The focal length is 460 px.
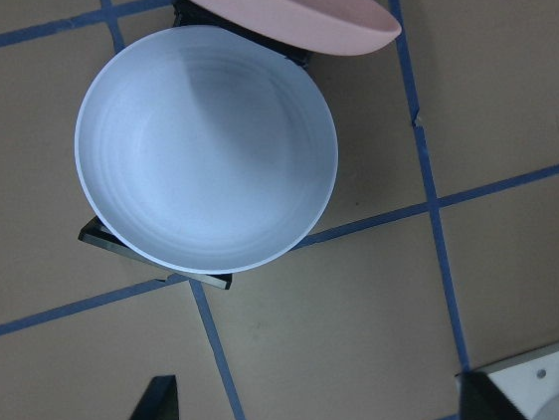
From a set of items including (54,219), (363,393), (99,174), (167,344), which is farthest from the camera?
(363,393)

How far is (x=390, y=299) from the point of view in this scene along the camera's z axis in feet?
1.510

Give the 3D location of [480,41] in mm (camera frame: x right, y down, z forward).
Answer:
(186, -156, 430)

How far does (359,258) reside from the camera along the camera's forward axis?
0.449 meters

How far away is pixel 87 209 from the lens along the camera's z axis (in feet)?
1.332

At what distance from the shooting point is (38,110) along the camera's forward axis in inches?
15.29

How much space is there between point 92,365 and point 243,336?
0.471ft

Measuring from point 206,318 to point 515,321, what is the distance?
1.058 ft

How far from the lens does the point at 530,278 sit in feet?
1.568

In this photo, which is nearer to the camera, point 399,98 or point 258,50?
point 258,50

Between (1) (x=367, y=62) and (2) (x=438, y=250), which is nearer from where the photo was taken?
(1) (x=367, y=62)

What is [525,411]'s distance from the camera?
1.596ft

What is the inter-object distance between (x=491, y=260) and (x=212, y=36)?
34.4 centimetres

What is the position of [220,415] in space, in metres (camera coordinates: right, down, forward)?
(-0.059, 0.205, 0.456)

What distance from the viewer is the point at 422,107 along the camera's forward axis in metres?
0.433

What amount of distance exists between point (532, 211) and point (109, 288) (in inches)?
16.49

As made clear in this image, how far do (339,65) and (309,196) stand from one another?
12.8 cm

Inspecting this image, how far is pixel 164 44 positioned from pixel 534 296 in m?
0.436

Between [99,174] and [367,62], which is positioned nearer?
[99,174]

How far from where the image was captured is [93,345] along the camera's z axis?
1.400ft

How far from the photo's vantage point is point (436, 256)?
0.459 metres

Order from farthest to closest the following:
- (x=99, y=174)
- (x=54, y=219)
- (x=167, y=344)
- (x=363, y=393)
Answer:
(x=363, y=393) → (x=167, y=344) → (x=54, y=219) → (x=99, y=174)

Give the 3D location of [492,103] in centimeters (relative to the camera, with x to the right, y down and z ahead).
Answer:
(20.3, -10.2, 44.2)
